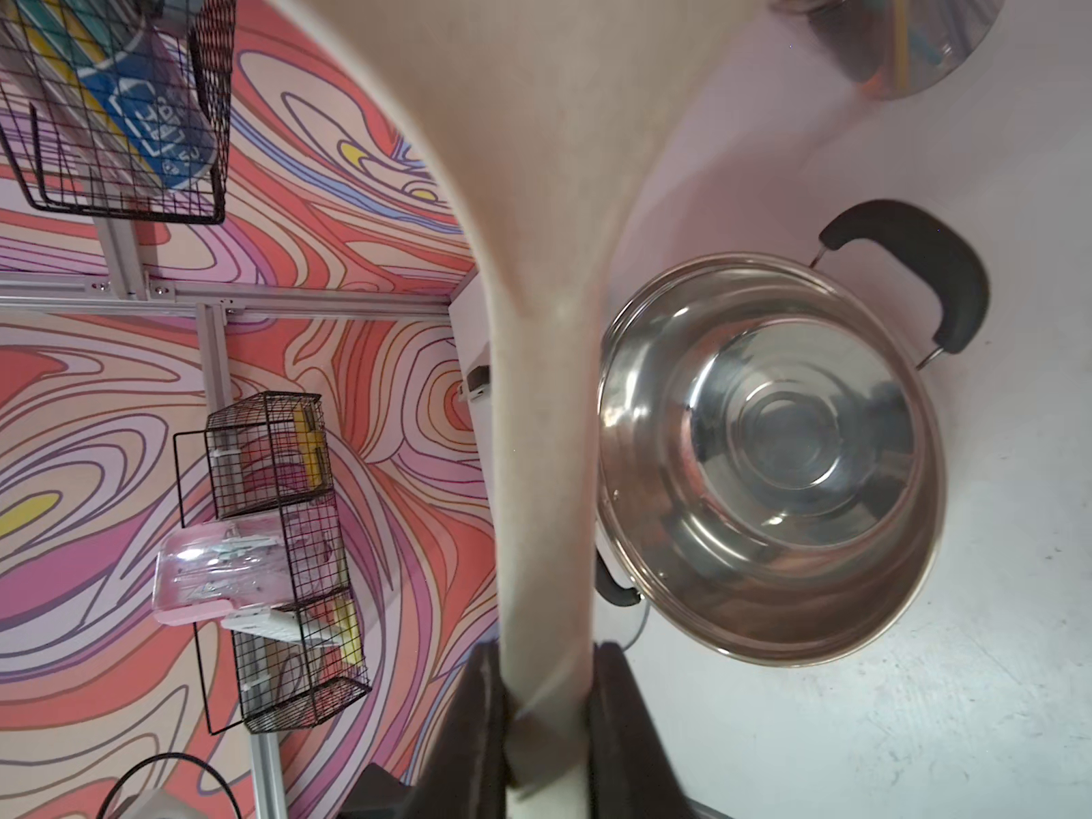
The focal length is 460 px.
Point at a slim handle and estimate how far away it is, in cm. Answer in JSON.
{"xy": [926, 246], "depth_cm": 21.4}
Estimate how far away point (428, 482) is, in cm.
81.6
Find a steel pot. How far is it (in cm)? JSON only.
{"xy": [771, 493], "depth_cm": 41.7}
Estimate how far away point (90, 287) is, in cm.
58.4
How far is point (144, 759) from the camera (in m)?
0.527
